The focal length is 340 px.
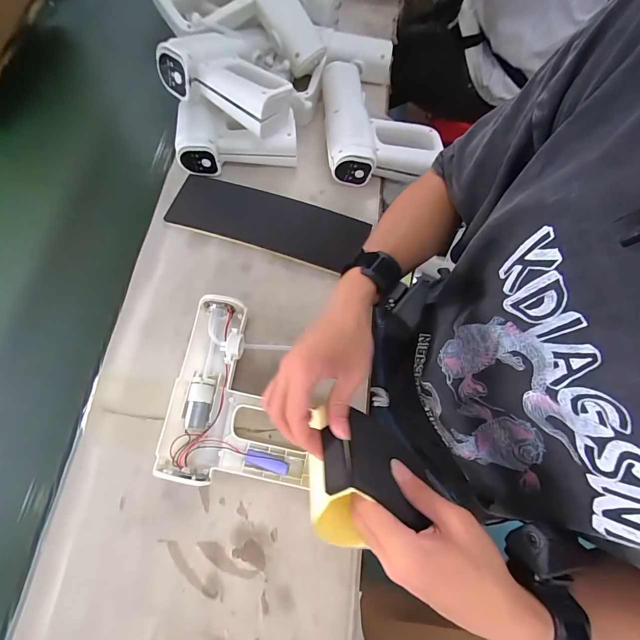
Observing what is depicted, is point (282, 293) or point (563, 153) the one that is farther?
point (282, 293)

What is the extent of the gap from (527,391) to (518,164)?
0.187 meters

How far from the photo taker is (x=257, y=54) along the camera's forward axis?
545mm

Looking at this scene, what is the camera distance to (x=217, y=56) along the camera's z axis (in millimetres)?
486

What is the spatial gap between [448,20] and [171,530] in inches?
47.56

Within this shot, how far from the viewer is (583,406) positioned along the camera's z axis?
0.805 feet

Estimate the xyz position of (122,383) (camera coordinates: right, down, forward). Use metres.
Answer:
(-0.245, 0.078, 0.425)

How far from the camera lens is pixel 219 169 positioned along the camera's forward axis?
53.7 centimetres

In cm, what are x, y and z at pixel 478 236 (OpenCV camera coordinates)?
(14.1, -7.4, 30.6)

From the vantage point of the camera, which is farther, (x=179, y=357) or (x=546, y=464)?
(x=179, y=357)

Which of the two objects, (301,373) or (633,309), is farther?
(301,373)

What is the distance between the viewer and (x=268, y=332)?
45.7cm

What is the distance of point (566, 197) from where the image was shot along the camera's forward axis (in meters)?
0.217

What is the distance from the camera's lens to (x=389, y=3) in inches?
27.47

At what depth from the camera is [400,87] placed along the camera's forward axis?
0.967m

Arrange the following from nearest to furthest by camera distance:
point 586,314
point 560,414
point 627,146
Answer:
point 627,146, point 586,314, point 560,414

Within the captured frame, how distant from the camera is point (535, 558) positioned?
0.252 meters

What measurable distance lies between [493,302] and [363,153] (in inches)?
12.05

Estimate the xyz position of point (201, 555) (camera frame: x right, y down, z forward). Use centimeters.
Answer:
(-12.8, 25.5, 37.0)

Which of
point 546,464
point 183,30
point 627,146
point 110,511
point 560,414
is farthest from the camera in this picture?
point 183,30

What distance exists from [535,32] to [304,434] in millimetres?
1017

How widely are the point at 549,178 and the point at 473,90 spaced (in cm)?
83.9

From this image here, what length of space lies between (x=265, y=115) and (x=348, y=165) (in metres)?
0.133
